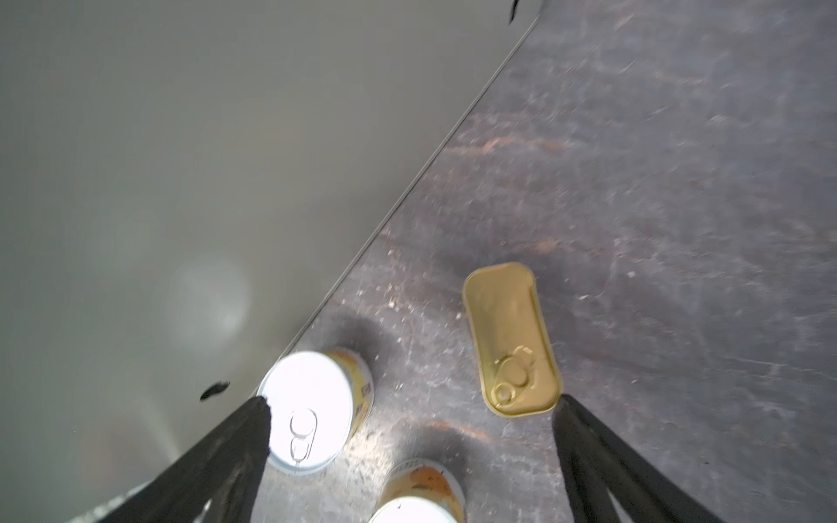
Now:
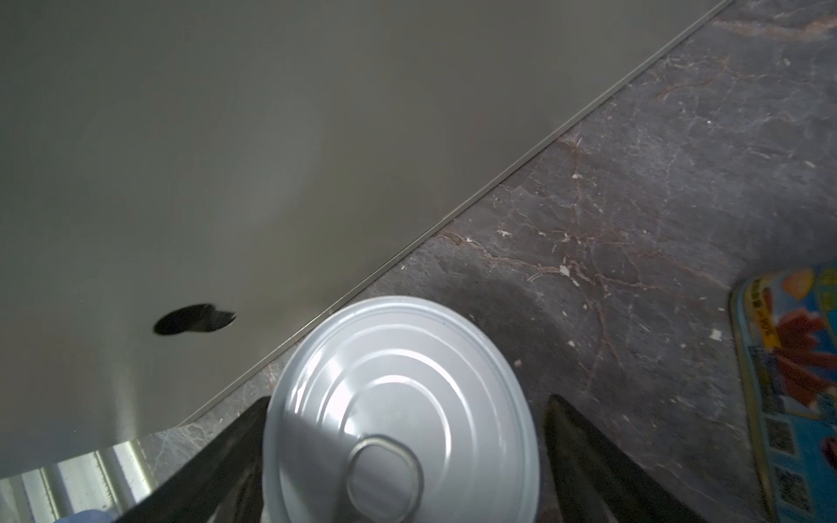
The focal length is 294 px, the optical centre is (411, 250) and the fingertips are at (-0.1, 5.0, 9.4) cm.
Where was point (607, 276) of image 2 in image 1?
[411, 300]
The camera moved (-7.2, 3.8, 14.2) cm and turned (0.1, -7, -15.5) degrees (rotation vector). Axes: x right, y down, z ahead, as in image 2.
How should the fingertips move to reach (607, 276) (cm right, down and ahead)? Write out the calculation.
In image 1: (411, 300)
Lens distortion: small
Corrected for the turn = (411, 300) rotated by (-0.1, 7, 15.5) degrees = (433, 304)
Shift in x = 433 - 607 = -174 px
Pixels from centre = 433 - 411 = 22 px
Depth = (focal length · move right - pixels from centre · move ahead) / shift = (294 · (-7.2) - 22 · 14.2) / (-174) = (-2116.8 - 312.4) / (-174) = -2429.2 / (-174) = 14.0 cm
Right of the camera = (x - centre x) · depth / focal length = (607 - 411) · 14.0 / 294 = 9.3 cm
Down from the camera = (y - centre y) · depth / focal length = (276 - 250) · 14.0 / 294 = 1.2 cm
Offset = (right, down, depth) - fingertips = (9.3, 1.2, 14.0) - (-0.1, 5.0, 9.4) = (9.4, -3.8, 4.6) cm
Between the fingers? no
